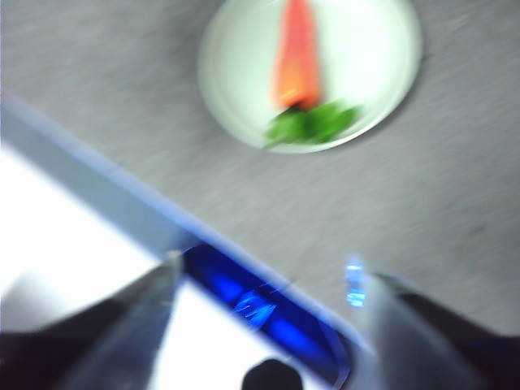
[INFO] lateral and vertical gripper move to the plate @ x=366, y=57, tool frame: 9.6 centimetres right; 6.7 centimetres up
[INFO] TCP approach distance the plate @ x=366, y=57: 25.9 centimetres
